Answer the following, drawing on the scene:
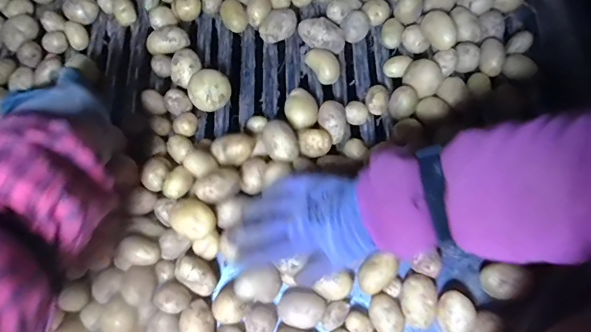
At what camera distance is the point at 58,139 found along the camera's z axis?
1.079ft

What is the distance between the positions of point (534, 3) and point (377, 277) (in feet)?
1.42

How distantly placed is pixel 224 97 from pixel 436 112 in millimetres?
257

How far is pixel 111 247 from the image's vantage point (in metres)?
0.47

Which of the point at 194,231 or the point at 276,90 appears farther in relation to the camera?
the point at 276,90

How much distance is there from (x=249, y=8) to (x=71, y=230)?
383mm

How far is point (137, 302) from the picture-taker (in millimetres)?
429

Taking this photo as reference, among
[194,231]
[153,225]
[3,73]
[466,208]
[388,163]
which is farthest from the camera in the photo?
[3,73]

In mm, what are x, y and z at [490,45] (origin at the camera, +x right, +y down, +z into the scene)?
(242, -150, 526)

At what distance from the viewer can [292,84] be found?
0.56 metres

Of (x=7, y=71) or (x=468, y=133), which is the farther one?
(x=7, y=71)

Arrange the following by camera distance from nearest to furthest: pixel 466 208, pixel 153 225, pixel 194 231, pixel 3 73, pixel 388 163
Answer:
pixel 466 208
pixel 388 163
pixel 194 231
pixel 153 225
pixel 3 73

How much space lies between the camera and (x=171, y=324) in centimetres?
43.3

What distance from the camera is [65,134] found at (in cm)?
33.5

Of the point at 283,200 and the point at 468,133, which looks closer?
the point at 468,133

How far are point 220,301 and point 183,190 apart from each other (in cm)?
12.7

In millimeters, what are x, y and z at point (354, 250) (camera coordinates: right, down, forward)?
(53, 76, 379)

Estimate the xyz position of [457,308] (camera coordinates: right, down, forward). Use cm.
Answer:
(16.3, 14.3, 42.4)

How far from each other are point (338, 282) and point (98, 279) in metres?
0.26

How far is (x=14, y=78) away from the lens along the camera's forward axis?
0.55 meters

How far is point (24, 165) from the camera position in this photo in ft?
0.97

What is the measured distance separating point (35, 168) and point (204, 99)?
24.1cm

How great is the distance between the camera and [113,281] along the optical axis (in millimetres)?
456
